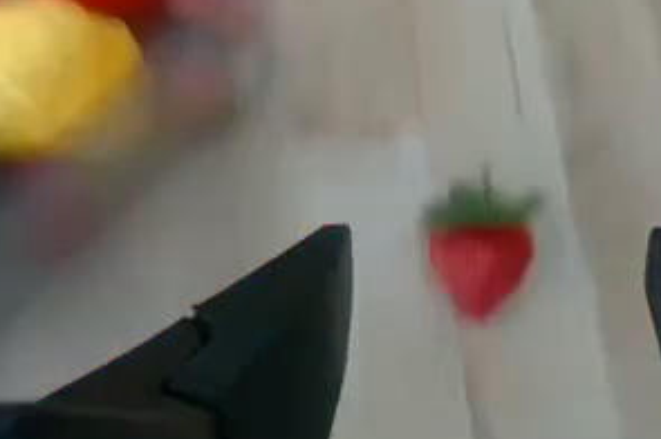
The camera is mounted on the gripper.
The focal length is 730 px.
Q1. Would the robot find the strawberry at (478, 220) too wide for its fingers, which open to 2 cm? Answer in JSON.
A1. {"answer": true}

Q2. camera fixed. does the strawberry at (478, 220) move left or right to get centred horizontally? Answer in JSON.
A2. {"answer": "left"}

